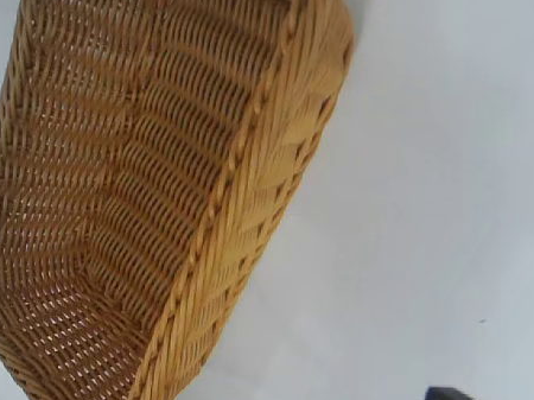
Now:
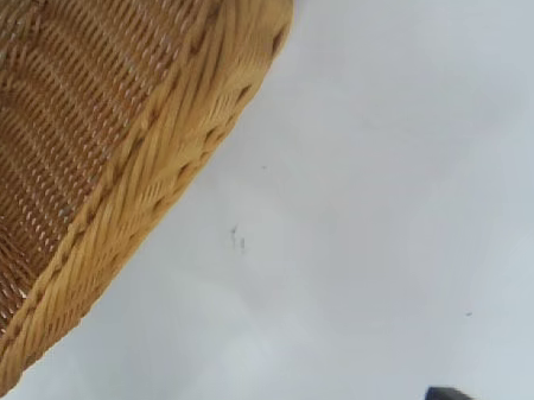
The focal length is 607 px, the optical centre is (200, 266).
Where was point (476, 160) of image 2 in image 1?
[492, 168]
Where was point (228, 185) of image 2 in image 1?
hidden
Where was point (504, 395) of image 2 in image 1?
out of view
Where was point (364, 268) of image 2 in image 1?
[377, 274]
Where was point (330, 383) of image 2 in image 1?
[340, 389]
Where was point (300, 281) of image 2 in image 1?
[312, 286]
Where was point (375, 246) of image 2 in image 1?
[388, 252]
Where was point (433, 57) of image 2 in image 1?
[450, 63]
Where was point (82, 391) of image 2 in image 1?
hidden
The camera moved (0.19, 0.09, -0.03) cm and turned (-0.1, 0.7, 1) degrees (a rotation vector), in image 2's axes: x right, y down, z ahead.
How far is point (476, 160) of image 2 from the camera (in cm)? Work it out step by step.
In image 1: (492, 168)
Lens distortion: small
Without the rotation = (492, 168) rotated by (0.1, -0.7, -1) degrees = (481, 162)
Parallax in x = 481 - 476 = 5 px, too small to triangulate
Depth ≈ 26.5 cm
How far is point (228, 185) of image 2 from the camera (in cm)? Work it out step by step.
In image 1: hidden, so can't triangulate
Depth ≈ 34.5 cm
